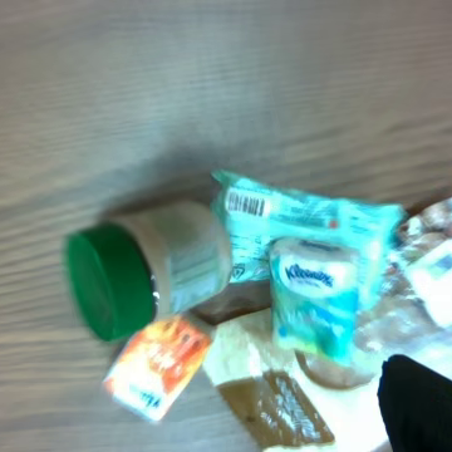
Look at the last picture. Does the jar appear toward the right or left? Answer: left
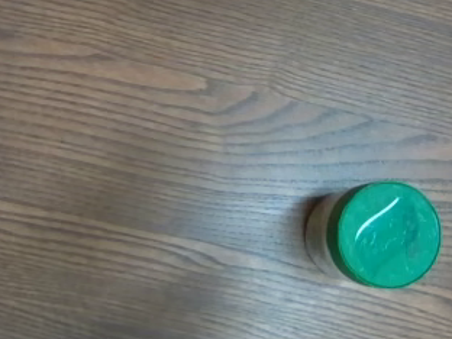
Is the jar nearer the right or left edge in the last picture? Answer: right
